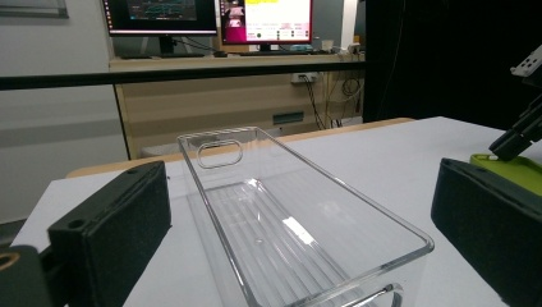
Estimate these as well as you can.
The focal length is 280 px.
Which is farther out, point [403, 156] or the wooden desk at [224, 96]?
the wooden desk at [224, 96]
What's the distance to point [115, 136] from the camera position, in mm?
roughly 1302 millimeters
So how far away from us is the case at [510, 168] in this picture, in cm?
roughly 39.1 centimeters
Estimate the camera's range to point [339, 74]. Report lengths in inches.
roughly 67.7 inches
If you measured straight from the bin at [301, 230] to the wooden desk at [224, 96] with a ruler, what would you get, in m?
roughly 1.313 meters
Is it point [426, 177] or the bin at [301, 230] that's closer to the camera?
the bin at [301, 230]
